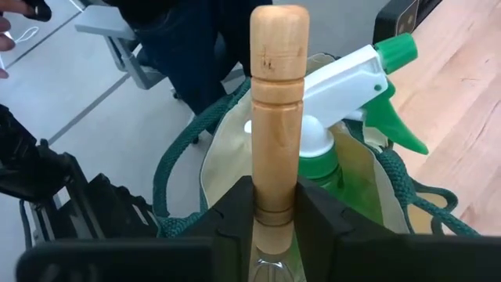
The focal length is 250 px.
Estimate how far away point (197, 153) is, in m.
1.410
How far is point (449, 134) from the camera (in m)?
0.251
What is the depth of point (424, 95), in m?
0.279
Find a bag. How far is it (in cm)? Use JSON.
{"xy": [369, 172], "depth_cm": 12.3}
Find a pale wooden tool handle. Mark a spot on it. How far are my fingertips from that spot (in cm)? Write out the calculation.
Where the fingertips would meet: pixel (272, 185), depth ~ 10.9 cm
Pale wooden tool handle: pixel (279, 22), depth ~ 7.0 cm
Ahead = object depth - fingertip depth = 7.0 - 10.9 = -3.9 cm
Right of the fingertips ~ -0.2 cm
Down from the fingertips ~ -5.2 cm
Distance = sqrt(ahead**2 + right**2 + down**2) = sqrt((-3.9)**2 + (-0.2)**2 + (-5.2)**2) = 6.5 cm
